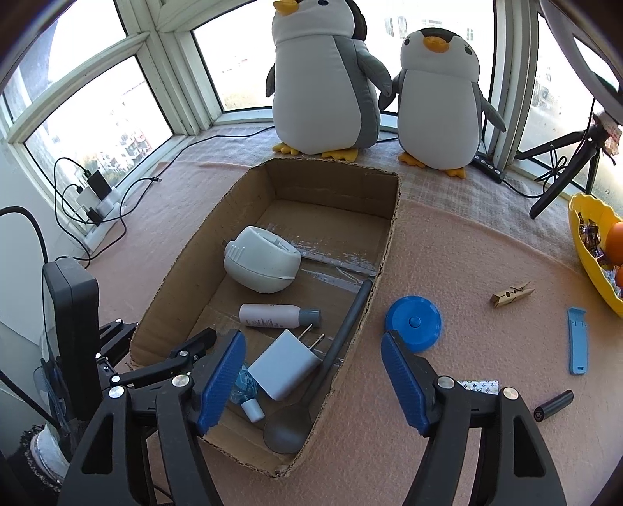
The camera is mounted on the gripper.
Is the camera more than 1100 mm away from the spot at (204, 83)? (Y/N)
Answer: N
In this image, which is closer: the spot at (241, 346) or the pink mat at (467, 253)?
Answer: spot at (241, 346)
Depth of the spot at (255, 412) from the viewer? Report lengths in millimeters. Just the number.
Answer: 160
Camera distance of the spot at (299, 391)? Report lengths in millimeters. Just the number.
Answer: 177
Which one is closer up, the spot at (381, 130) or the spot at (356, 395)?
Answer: spot at (356, 395)
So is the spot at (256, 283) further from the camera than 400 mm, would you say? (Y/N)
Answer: N
